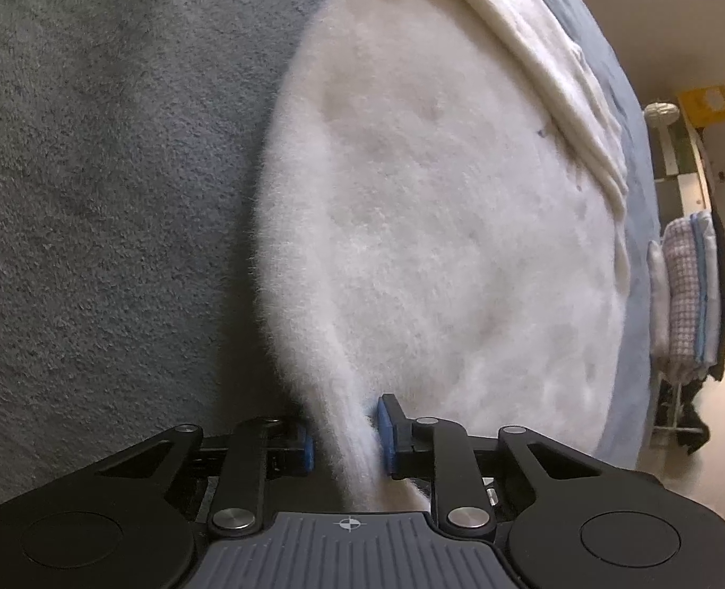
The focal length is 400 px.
The white fuzzy garment at column 456, row 216 has a depth from the camera of 21 cm.
The grey blanket at column 74, row 200 sits 10 cm from the camera.
Between pixel column 537, row 374 and pixel column 605, row 218, the lens is nearest to pixel column 537, row 374.
Pixel column 490, row 200 sits 24 cm from the camera.
